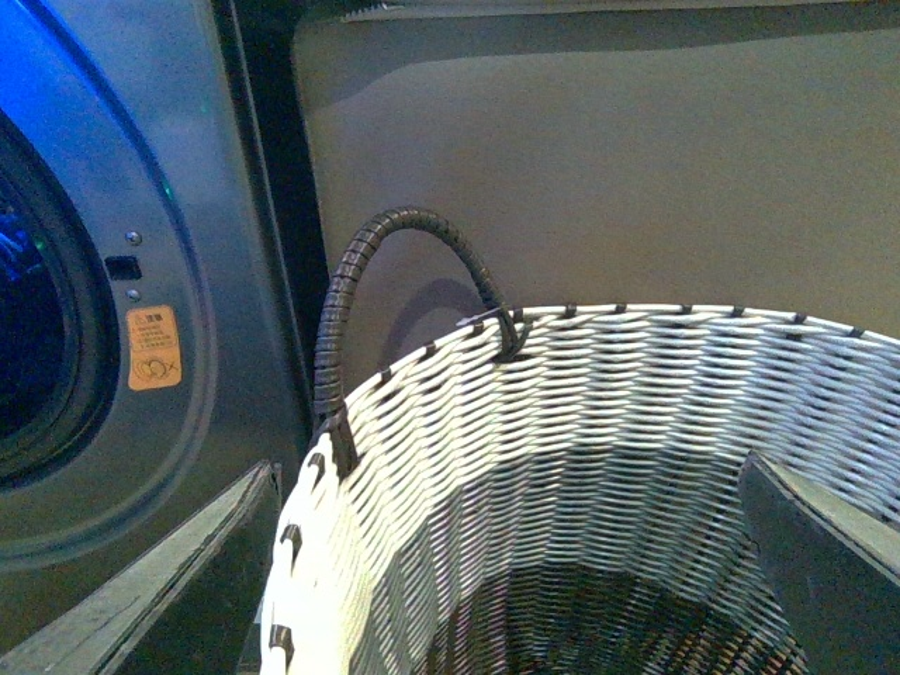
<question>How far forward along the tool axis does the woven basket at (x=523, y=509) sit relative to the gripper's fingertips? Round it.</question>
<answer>23 centimetres or so.</answer>
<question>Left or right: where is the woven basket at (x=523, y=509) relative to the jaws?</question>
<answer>right</answer>
